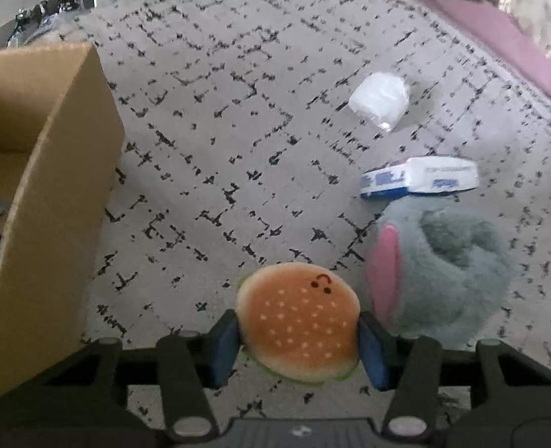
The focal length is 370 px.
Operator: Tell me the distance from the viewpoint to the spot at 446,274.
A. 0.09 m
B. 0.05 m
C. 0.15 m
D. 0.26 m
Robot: C
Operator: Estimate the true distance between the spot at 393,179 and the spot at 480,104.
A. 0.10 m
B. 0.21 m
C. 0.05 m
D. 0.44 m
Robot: B
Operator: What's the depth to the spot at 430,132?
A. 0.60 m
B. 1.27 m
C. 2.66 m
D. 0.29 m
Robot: D
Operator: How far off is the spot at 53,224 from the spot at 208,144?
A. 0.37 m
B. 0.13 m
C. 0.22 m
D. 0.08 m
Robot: B
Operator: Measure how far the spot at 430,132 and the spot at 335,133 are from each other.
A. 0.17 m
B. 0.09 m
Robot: B
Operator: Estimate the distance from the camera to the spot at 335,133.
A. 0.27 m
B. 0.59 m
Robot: A
